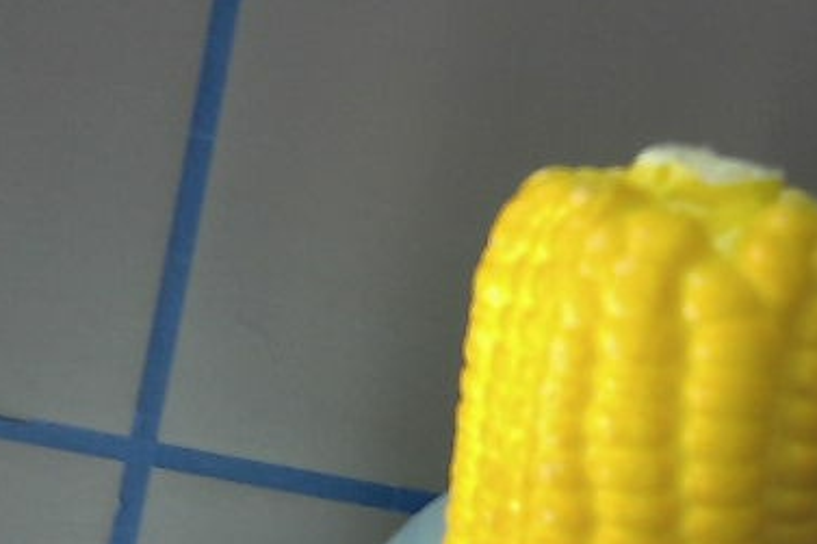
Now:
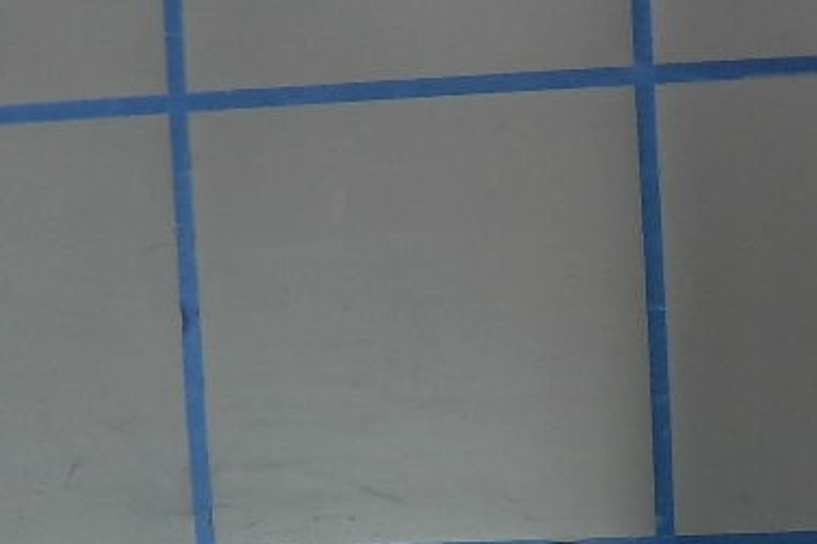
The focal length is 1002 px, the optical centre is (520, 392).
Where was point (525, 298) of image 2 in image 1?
[19, 68]
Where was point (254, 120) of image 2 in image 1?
out of view
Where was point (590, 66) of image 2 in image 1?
out of view
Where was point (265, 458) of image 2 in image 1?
out of view
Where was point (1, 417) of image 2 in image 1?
out of view
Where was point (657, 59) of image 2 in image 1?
out of view
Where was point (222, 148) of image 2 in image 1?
out of view
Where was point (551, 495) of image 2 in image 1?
out of view
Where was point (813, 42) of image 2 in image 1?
out of view
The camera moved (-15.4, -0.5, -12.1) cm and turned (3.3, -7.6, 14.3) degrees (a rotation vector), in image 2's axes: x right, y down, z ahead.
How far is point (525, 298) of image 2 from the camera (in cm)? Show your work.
Match in image 1: (19, 68)
Lens distortion: small
With the camera's turn undone = (19, 68) rotated by (-3.3, 7.6, -14.3) degrees = (128, 255)
Disparity in x = 128 - 525 = -397 px
Pixels from centre = 128 - 520 = -392 px
Depth = (focal length * move right - pixels from centre * move ahead) / disparity = (1002 * (-15.4) - (-392) * (-12.1)) / (-397) = (-15430.8 - 4743.2) / (-397) = -20174 / (-397) = 50.8 cm
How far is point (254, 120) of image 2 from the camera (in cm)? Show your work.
Match in image 1: out of view, so can't triangulate
Depth by eye: about 50.8 cm
